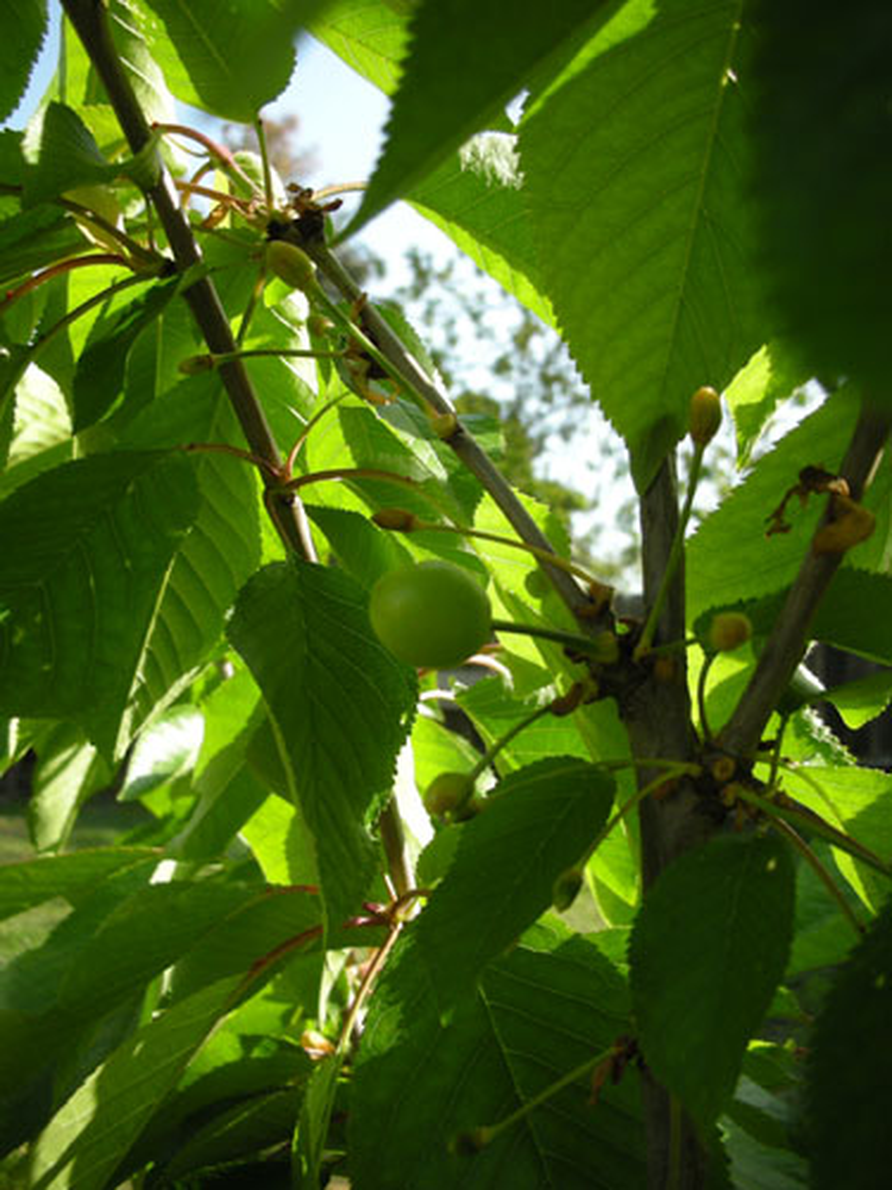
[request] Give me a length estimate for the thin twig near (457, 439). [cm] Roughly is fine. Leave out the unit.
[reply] 7
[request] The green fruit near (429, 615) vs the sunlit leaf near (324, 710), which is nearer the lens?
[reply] green fruit
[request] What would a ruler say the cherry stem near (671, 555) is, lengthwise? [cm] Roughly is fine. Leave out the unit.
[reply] 3
